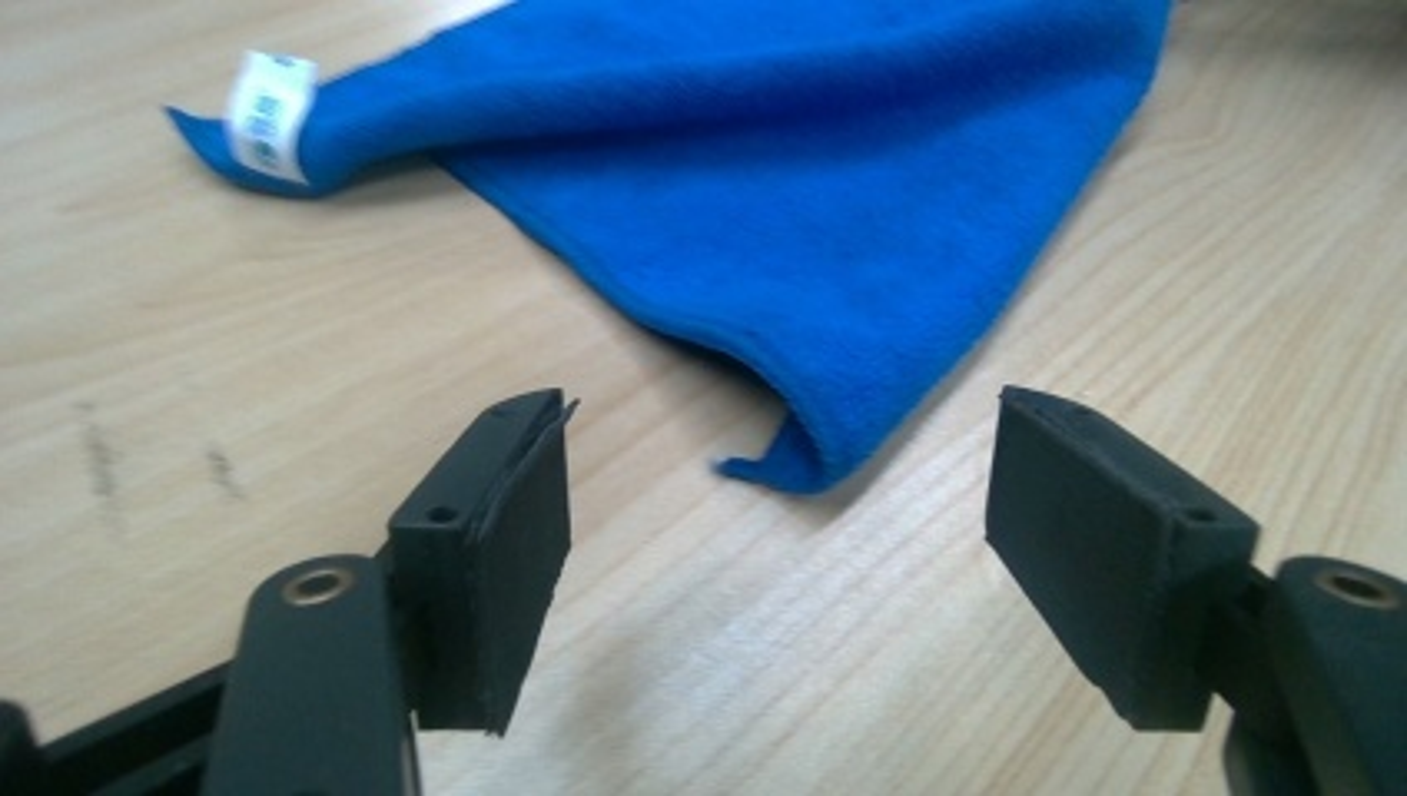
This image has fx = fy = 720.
Prompt: Where along the depth axis is the blue cloth, counting from the camera, in mm? No need to be exact. Digits only.
Response: 210

Prompt: how wide the small white tag is, in mm? No need to be exact. Digits only.
Response: 21

Prompt: Depth estimate for the small white tag, please. (in mm) No need to be exact. Digits only.
Response: 196

Prompt: longest dimension the small white tag
(in mm) No need to be exact. Digits only.
Response: 31

